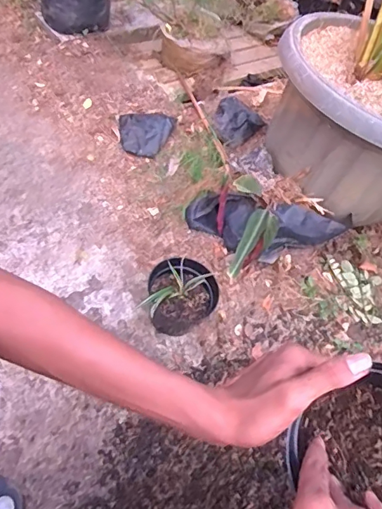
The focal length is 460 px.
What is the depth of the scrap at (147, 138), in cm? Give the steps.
Edges: (118, 125), (175, 125)
Actual size ~ 15.2 cm
Apparent size = 175 - 118 = 57 px
Distance from the camera = focal length * actual size / apparent size = 460 * 15.2 / 57 = 122.7 cm
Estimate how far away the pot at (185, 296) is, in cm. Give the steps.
Edges: (178, 257), (178, 336)
Actual size ~ 14.7 cm
Apparent size = 336 - 257 = 79 px
Distance from the camera = focal length * actual size / apparent size = 460 * 14.7 / 79 = 85.6 cm
